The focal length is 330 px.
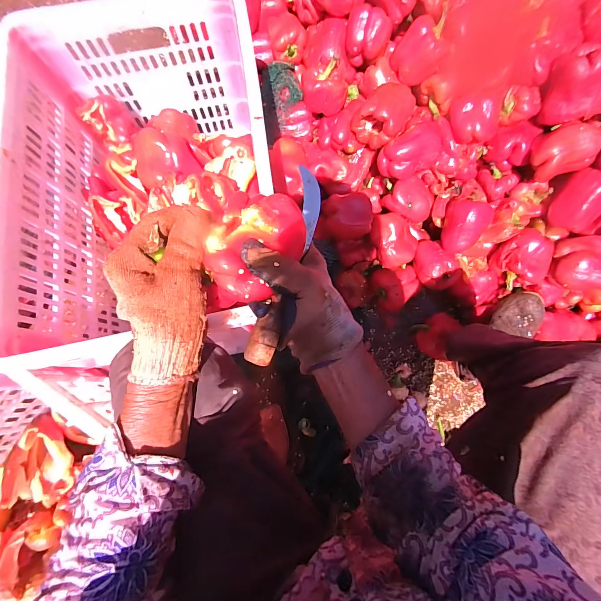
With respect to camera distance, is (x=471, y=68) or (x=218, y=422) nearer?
(x=218, y=422)

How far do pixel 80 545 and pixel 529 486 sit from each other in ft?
1.212

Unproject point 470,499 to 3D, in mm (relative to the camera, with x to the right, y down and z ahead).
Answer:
(127, 148, 243)

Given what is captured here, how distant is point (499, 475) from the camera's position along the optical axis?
33.2 cm

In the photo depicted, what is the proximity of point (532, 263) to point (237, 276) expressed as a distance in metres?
0.641

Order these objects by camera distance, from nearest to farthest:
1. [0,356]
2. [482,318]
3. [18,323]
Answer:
[0,356] < [18,323] < [482,318]

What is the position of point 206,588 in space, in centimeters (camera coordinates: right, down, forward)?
(-8.2, 24.9, 28.2)

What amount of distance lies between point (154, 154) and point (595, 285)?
33.36 inches

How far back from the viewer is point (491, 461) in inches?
13.66

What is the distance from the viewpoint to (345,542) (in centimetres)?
33.3

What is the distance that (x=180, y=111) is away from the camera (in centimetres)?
66.4

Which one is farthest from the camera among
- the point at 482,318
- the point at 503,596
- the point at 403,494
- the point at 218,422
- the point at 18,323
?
the point at 482,318

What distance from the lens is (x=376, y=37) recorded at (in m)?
0.637

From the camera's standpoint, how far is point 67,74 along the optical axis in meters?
0.545

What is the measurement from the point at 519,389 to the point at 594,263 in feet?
1.431

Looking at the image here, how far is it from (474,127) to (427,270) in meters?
0.277

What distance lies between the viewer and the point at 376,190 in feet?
2.492

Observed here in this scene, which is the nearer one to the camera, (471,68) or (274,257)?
(274,257)

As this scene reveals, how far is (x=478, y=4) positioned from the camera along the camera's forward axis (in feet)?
1.941

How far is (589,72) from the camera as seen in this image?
51.7 centimetres

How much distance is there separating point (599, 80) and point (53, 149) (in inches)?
34.96

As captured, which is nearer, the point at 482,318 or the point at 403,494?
the point at 403,494

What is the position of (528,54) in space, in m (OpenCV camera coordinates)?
(0.394, -0.424, 0.563)
